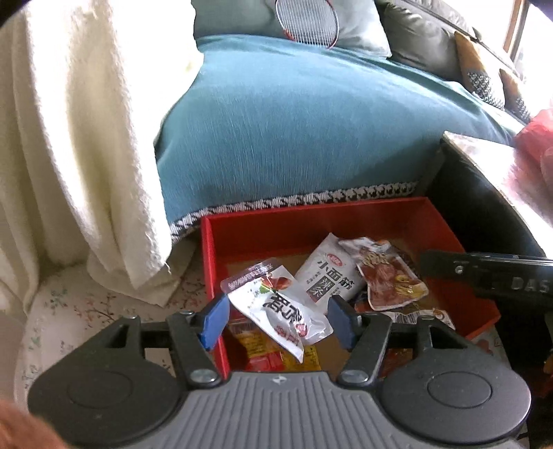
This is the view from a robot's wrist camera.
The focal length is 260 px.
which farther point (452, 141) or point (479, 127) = Point (479, 127)
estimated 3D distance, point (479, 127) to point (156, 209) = 56.2 centimeters
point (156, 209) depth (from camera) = 17.1 centimeters
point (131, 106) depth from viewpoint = 13.0 centimeters
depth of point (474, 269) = 16.5 centimeters
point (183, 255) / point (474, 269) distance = 29.1 centimeters
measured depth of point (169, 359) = 21.2 centimeters
